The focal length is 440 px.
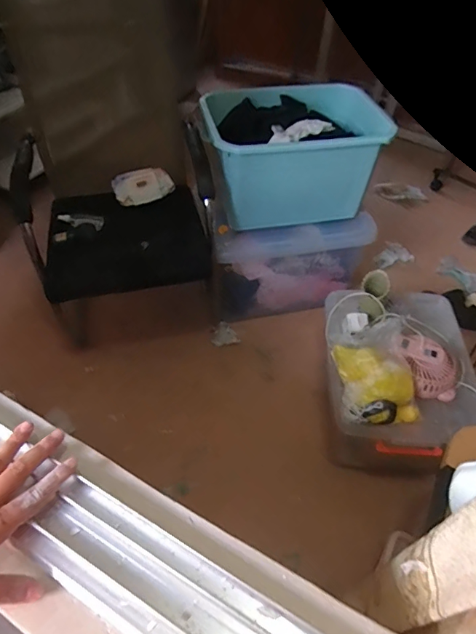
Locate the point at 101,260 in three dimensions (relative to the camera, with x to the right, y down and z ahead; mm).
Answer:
(-405, -167, 1311)

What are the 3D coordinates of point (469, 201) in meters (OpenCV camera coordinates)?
(1.186, -0.594, 2.263)

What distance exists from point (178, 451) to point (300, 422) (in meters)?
0.419

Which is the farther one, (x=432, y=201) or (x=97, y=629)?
(x=432, y=201)

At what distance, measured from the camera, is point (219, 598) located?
36.3 cm

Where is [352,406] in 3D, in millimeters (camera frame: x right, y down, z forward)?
(285, 221, 1099)

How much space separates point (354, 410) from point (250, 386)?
0.535 m

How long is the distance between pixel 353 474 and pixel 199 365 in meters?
0.625

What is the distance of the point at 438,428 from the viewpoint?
44.55 inches

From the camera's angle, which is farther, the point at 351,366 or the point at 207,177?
the point at 207,177

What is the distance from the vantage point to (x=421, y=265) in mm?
1960

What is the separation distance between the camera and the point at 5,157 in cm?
223.2

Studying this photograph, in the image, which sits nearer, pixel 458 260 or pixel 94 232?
pixel 94 232

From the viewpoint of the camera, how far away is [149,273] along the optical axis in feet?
4.348

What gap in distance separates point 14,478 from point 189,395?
1103 mm

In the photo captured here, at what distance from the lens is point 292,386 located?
156.0 cm

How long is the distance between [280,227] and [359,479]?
83.3cm

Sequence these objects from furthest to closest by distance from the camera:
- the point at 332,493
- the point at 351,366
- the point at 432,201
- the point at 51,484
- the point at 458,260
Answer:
1. the point at 432,201
2. the point at 458,260
3. the point at 332,493
4. the point at 351,366
5. the point at 51,484

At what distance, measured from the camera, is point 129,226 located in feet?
4.613

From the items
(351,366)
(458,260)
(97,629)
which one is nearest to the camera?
(97,629)

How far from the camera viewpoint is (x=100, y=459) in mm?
439

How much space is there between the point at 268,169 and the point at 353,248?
44.1 centimetres

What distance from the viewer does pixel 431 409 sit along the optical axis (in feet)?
3.765
